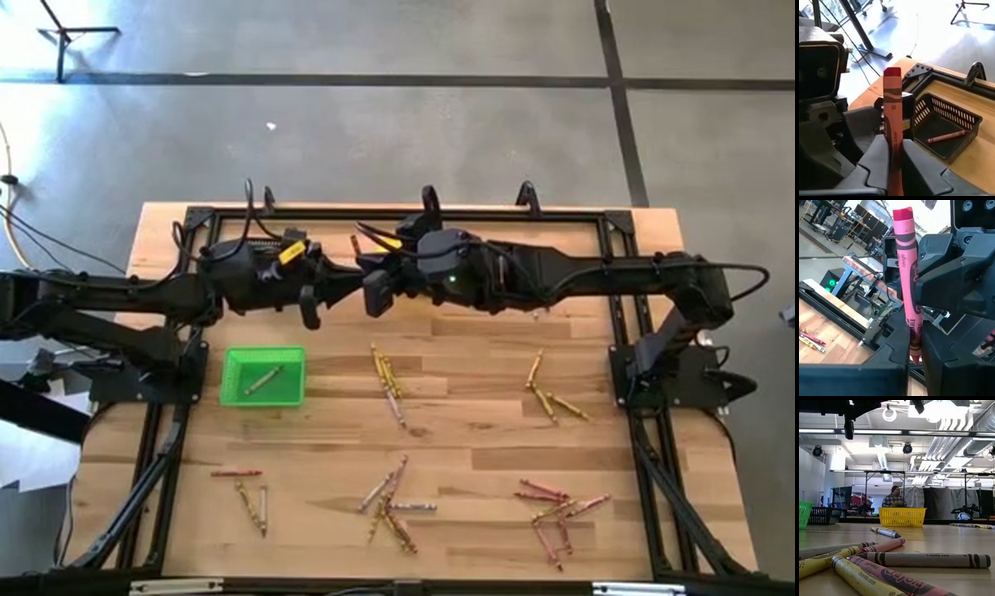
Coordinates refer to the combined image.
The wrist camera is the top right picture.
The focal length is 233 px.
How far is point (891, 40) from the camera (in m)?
2.72
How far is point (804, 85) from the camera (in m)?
0.17
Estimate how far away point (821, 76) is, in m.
0.17
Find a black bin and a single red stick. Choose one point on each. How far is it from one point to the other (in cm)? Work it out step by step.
Black bin: pixel (952, 111), depth ~ 49.8 cm
Single red stick: pixel (946, 136), depth ~ 49.5 cm
Offset in the image plane ~ 5.5 cm
Depth offset = 49.8 - 49.5 = 0.3 cm
Distance = sqrt(offset in the image plane**2 + depth offset**2) = sqrt(5.5**2 + 0.3**2) = 5.5 cm
